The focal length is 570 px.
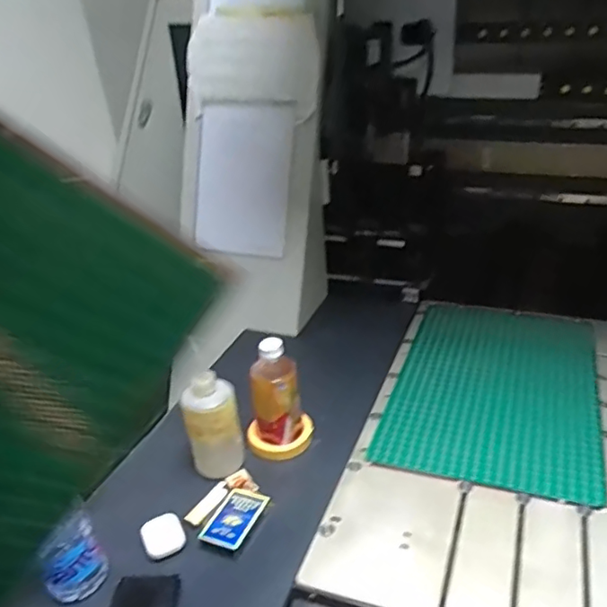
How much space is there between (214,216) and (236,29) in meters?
0.37

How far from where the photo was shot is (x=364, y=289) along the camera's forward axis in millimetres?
1367

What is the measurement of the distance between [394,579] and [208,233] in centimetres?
85.4

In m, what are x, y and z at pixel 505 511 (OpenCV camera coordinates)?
(0.272, 0.280, 0.721)

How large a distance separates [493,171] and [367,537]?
1015 mm

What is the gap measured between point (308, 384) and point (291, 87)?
2.025 feet

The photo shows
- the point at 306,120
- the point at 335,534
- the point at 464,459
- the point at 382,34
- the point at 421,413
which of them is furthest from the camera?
the point at 382,34

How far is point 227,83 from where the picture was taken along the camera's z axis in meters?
1.22

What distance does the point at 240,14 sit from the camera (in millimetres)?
1176

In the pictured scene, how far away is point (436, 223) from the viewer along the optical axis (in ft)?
5.48

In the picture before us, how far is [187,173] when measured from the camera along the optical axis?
1.24 m

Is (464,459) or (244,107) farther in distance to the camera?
(244,107)

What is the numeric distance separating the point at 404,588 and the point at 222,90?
1.01 meters

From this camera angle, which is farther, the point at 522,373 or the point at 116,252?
the point at 522,373

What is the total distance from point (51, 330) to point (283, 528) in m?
0.44

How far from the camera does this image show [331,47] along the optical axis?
1132mm

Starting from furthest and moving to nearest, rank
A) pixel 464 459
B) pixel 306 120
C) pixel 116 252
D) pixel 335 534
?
pixel 306 120, pixel 464 459, pixel 335 534, pixel 116 252

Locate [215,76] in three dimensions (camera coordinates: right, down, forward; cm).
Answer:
(-17.7, -45.9, 121.6)

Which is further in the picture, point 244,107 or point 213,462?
point 244,107

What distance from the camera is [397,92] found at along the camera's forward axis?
137.7 centimetres

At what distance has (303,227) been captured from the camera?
3.828 ft

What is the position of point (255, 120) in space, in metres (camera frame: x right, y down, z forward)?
(-0.096, -0.374, 1.216)

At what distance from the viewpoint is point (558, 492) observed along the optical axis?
2.428 feet
